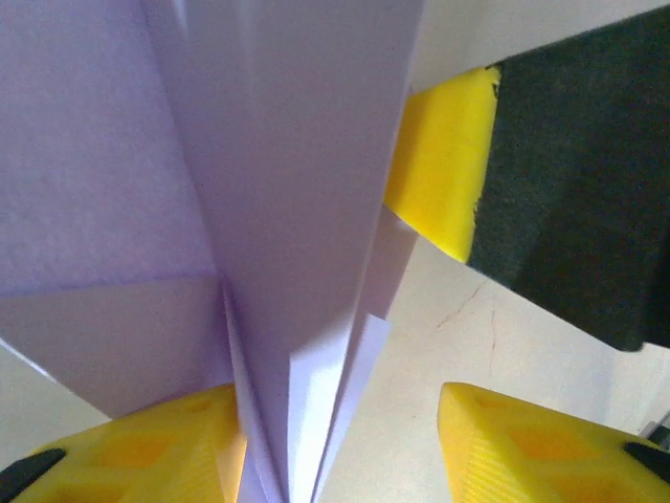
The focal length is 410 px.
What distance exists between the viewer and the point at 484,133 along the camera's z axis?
0.069m

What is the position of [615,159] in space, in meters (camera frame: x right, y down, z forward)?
(0.044, -0.014, 0.064)

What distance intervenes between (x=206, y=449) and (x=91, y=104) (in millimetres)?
68

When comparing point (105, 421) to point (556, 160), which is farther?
point (105, 421)

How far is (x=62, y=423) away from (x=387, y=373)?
9.9 cm

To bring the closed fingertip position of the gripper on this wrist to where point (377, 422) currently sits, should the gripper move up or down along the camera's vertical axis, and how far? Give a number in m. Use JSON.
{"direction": "down", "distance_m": 0.029}

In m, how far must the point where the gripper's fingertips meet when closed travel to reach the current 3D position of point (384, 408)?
0.066

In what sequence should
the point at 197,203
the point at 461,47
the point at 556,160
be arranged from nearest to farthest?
the point at 556,160 < the point at 197,203 < the point at 461,47

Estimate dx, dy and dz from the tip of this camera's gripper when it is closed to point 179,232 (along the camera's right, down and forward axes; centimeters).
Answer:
(-3.7, -3.9, 0.1)

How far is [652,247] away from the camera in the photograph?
64 millimetres

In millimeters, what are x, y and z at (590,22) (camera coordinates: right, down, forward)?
(109, -97, 174)

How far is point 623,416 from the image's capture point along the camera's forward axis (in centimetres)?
32.9

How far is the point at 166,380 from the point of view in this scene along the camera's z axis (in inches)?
3.46

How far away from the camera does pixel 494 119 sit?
6.8 centimetres

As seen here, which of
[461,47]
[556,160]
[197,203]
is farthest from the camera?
[461,47]

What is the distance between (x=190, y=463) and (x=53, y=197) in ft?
0.183

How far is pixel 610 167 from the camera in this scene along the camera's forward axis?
6.4 cm

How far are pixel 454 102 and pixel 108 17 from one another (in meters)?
0.068

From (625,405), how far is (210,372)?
0.360 metres

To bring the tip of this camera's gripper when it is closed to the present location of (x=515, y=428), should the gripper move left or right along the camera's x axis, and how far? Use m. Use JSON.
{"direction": "right", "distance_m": 0.029}

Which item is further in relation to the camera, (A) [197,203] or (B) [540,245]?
(A) [197,203]

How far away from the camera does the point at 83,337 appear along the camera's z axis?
0.076 metres

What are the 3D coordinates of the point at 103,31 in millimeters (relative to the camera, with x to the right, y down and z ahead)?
(-45, -42, 79)

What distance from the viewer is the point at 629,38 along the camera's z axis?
0.060 meters

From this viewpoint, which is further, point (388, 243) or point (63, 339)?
point (388, 243)

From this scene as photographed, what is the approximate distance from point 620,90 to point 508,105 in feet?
0.052

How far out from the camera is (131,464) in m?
0.066
